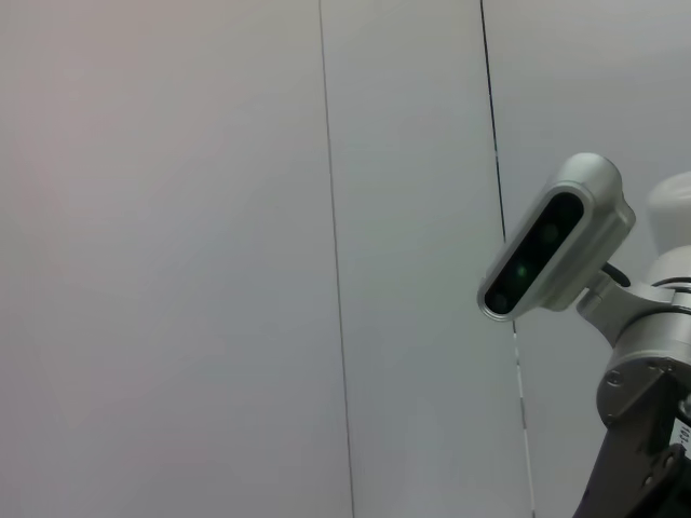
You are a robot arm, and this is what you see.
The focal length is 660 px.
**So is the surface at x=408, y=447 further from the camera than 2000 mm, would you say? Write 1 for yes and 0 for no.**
0

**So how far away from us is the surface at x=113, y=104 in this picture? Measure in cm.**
about 57.0 cm

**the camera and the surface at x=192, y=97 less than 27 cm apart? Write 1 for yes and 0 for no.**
0

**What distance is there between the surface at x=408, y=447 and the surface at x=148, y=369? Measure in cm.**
about 34.9 cm

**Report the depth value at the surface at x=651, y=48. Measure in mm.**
about 862 mm

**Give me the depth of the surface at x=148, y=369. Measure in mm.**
about 559 mm

